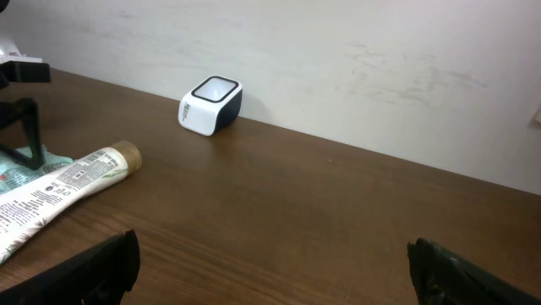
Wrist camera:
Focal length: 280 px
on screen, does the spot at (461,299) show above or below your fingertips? The spot at (461,299) appears below the fingertips in the camera image.
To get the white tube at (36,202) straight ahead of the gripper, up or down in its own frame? For pointing at the white tube at (36,202), the required vertical shift in the gripper's frame is down.
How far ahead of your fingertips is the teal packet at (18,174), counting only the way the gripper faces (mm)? The forward offset of the teal packet at (18,174) from the gripper's fingertips along the gripper's axis is 209 mm.
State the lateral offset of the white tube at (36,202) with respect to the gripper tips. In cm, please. The side-to-side move that centers the gripper on the white tube at (36,202) is 23.5 cm left.
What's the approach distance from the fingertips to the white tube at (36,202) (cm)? Along the gripper's pointing direction, the white tube at (36,202) lies ahead of the fingertips by 15.5 cm.
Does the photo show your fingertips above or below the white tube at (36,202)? In the photo, the fingertips are below the white tube at (36,202).
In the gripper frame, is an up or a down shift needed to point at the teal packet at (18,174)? In the end effector's frame, pointing straight at the teal packet at (18,174) requires the gripper to move down.
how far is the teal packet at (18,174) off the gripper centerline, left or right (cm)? The left/right gap between the gripper fingers and the teal packet at (18,174) measures 29.9 cm left.
